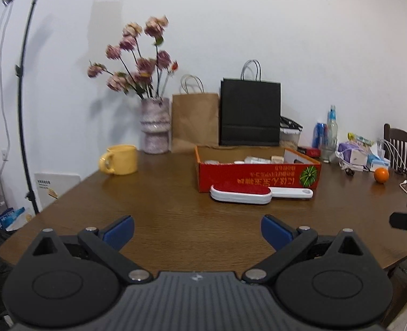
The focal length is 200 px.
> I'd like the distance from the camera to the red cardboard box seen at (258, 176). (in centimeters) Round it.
46 centimeters.
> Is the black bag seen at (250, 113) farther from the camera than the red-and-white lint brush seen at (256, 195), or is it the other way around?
The black bag.
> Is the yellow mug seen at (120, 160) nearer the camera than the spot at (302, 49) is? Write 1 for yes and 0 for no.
1
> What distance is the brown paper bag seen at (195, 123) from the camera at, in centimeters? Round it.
85 centimeters.
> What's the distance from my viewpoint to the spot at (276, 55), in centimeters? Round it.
82 centimeters.
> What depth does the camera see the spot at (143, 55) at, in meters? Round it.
0.83 meters.
